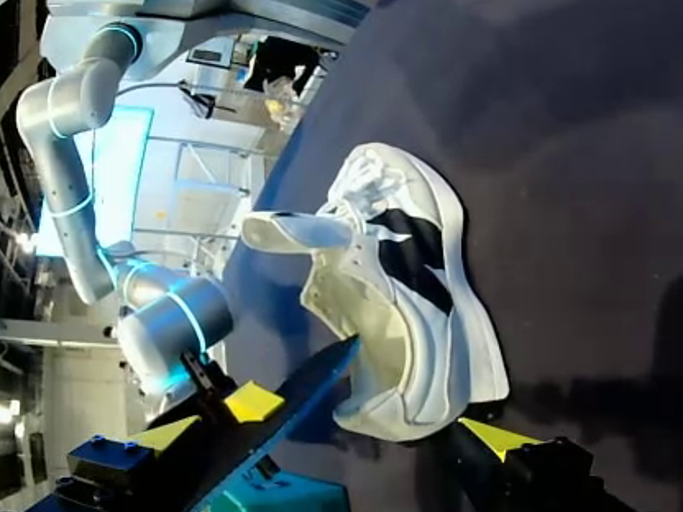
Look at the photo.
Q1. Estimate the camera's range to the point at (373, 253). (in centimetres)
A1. Roughly 24.5 cm from the viewpoint.

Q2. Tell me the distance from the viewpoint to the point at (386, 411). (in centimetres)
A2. The point at (386, 411) sits about 19.1 cm away.

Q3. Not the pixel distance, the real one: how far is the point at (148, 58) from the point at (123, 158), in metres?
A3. 1.549 m or so.

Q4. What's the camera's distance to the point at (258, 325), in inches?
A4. 29.5 in, roughly.

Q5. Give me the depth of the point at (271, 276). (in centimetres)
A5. It's roughly 70.5 cm from the lens.

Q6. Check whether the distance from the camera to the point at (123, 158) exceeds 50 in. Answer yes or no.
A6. Yes.

